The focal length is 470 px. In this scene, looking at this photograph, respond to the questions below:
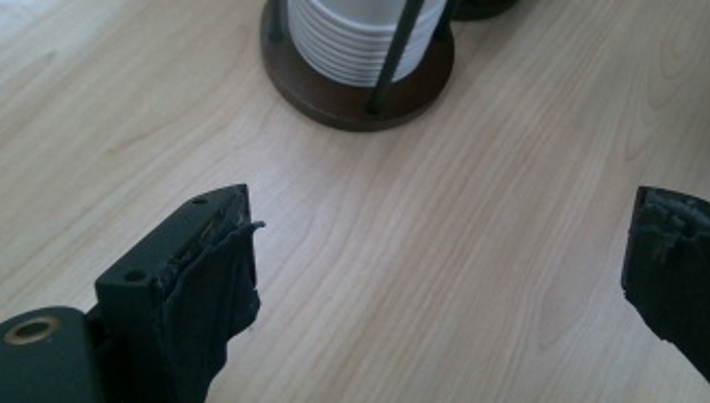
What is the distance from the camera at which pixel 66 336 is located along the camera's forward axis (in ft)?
0.217

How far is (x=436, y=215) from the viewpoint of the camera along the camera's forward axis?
0.241m

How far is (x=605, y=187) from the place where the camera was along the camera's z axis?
26.0 centimetres

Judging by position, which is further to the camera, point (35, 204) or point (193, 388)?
point (35, 204)

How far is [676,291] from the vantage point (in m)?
0.073

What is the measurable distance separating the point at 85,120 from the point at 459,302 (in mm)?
201

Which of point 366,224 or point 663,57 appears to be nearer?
point 366,224

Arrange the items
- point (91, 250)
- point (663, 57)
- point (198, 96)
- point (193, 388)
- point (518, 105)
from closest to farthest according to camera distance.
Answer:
point (193, 388)
point (91, 250)
point (198, 96)
point (518, 105)
point (663, 57)

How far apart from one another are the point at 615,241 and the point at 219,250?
0.774ft

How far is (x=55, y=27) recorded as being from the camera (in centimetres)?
25.1

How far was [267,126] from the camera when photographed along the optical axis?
0.246 m

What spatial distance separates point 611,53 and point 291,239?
23.9 cm

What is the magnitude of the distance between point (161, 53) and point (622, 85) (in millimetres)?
274

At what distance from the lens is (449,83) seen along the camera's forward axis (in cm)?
27.0

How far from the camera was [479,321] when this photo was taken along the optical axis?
225 mm

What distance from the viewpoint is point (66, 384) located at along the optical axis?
0.058 meters

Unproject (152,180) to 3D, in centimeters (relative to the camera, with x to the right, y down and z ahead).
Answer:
(-9.5, -1.0, 22.9)

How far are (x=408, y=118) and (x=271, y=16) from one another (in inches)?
3.35

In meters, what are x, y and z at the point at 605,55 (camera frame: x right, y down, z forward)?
(0.163, -0.096, 0.294)

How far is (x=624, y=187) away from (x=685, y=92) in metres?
0.094

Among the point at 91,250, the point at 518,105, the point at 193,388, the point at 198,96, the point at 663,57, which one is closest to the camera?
the point at 193,388

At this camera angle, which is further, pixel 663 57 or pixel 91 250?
pixel 663 57

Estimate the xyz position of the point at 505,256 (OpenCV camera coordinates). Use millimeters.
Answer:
(78, 29, 238)
